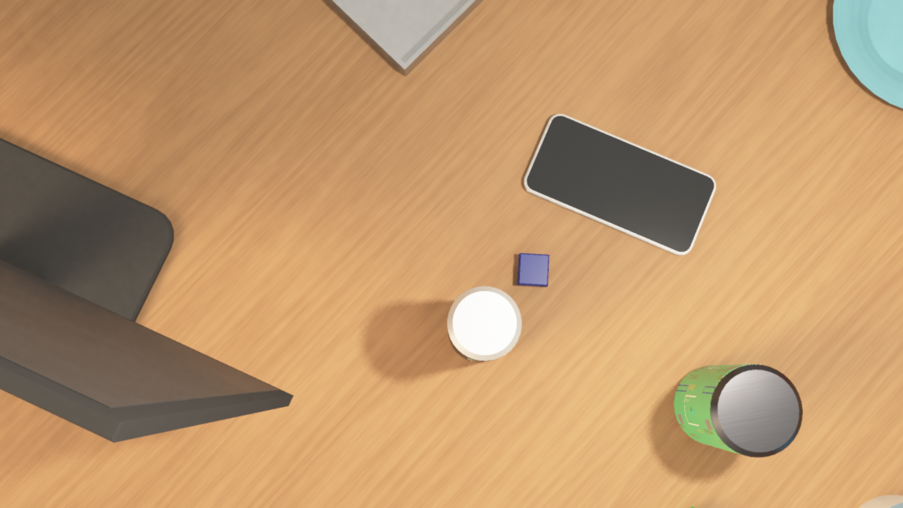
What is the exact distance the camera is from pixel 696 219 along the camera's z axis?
2.667ft

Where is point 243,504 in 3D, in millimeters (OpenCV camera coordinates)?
(-172, 207, 793)

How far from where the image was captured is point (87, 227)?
2.660 feet

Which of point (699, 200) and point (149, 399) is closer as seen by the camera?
point (149, 399)

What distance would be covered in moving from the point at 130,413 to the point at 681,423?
1.796 ft

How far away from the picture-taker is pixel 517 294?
2.669 ft

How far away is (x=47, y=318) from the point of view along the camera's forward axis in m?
0.477

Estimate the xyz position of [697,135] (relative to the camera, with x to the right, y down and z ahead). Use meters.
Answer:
(0.213, -0.103, 0.830)

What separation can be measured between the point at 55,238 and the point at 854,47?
702mm

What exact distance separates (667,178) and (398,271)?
243 millimetres

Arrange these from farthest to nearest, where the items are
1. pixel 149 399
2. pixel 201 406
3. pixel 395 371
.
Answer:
pixel 395 371 > pixel 201 406 > pixel 149 399

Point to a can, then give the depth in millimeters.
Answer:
(739, 408), 681 millimeters

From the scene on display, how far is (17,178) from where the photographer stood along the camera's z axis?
0.816 meters

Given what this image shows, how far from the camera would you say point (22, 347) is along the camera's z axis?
365 mm

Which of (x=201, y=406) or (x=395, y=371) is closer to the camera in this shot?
(x=201, y=406)

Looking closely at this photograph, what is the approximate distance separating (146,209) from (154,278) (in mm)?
59

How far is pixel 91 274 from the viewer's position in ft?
2.644

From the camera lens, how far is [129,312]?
2.631 feet
